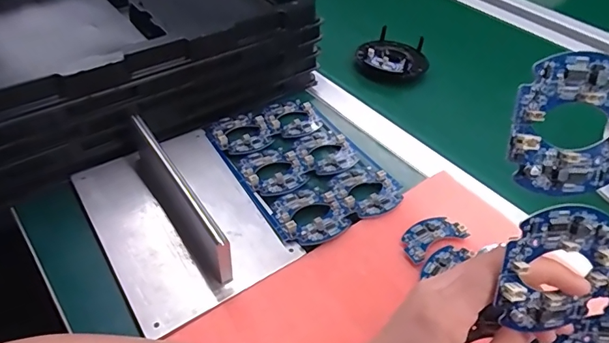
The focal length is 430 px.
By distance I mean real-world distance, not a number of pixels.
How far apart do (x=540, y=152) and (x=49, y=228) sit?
1.257ft

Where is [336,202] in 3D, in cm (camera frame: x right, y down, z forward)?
(3.0, 2.9, 40.6)

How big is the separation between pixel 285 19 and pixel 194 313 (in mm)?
327

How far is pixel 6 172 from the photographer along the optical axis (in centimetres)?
37.1

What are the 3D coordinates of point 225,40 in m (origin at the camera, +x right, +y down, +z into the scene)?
(-0.081, -0.134, 0.444)

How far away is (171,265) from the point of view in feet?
1.153

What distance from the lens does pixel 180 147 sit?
1.496ft

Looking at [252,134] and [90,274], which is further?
[252,134]

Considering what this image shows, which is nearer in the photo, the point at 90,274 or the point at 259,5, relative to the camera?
the point at 90,274

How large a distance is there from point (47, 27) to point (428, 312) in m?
0.455

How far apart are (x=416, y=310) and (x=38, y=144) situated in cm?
33.9

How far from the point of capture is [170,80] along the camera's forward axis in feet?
1.394

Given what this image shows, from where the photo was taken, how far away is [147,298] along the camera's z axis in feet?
1.074

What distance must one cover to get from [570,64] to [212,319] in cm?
27.6

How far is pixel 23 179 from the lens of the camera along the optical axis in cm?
38.6

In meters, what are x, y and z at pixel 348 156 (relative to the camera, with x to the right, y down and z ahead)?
(0.047, -0.016, 0.461)

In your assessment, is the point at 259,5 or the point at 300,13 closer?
the point at 300,13

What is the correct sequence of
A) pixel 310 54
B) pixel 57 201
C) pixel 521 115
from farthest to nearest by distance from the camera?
pixel 310 54 → pixel 57 201 → pixel 521 115

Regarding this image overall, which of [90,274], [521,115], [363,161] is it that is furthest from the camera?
[363,161]

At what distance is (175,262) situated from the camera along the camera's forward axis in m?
0.354

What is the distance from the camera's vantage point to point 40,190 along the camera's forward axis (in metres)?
0.402

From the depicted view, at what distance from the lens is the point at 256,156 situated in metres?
0.448

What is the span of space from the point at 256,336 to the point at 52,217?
220 millimetres
